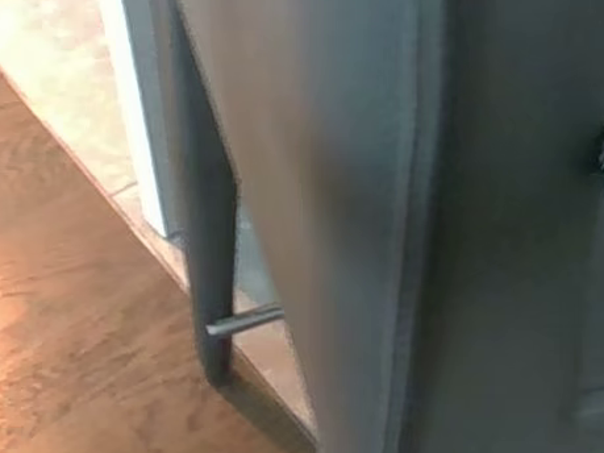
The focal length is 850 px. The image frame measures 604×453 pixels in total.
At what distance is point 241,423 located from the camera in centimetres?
80.3

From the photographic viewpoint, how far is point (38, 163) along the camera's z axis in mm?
1011

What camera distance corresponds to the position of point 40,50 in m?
1.143

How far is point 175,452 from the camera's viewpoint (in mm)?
783

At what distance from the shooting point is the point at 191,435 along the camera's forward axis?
79.5cm

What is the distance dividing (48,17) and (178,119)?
28.11 inches

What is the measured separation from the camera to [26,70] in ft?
3.670

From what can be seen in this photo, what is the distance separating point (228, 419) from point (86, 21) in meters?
0.655

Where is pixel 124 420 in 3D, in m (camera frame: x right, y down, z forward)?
(-0.169, 0.185, 0.803)

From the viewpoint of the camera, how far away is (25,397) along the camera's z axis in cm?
81.8

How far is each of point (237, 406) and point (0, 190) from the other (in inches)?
16.01

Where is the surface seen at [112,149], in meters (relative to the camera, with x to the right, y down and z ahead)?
(-0.233, -0.094, 1.027)

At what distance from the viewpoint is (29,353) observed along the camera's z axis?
0.848 meters

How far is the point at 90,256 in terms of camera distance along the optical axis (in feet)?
3.034

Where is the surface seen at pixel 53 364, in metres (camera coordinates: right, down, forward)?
(-0.250, 0.139, 0.841)
